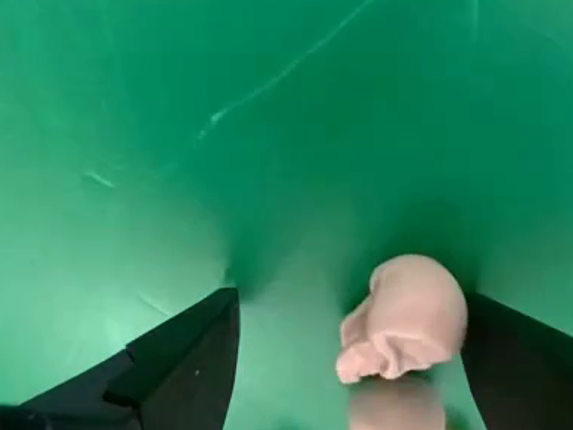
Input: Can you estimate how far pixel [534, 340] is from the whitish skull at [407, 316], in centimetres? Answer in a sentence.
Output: That's roughly 2.1 cm.
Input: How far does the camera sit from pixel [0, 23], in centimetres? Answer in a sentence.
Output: It's 8.3 cm away.
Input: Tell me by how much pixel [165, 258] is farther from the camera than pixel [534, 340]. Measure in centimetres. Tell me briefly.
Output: About 2.4 cm.
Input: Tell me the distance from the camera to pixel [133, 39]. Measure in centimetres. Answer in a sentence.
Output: I'd say 8.2 cm.
